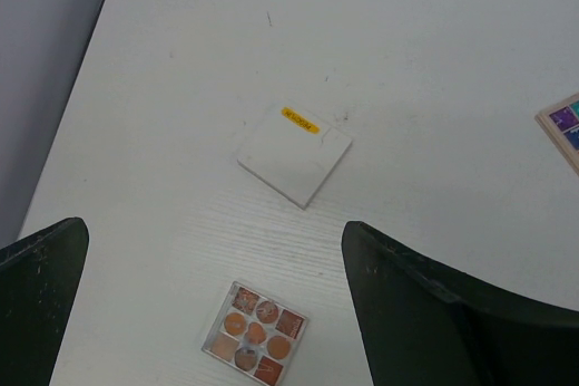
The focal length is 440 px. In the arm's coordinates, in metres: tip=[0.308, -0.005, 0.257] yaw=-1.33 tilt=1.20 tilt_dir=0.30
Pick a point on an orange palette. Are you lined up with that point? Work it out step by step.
Orange palette: at (255, 334)
Spot straight below the gripper: (266, 284)
Gap right in the image ≈ -0.010 m
Gap up in the image ≈ -0.041 m
Image right, in the arm's axes = (cos(yaw), sin(yaw)) = (cos(-1.33), sin(-1.33)) = (0.238, -0.971)
Image up, in the arm's axes = (-sin(yaw), cos(yaw)) = (0.971, 0.238)
Move = gap right × image right + gap up × image up = -0.010 × (0.238, -0.971) + (-0.041) × (0.971, 0.238) = (-0.042, 0.000) m
Target = tip + move = (0.308, -0.005) + (-0.042, 0.000) = (0.266, -0.005) m
Distance to move = √((-0.042)² + 0.000²) = 0.042 m
Lined up (within 0.02 m)? 0.042 ≥ 0.02, so no
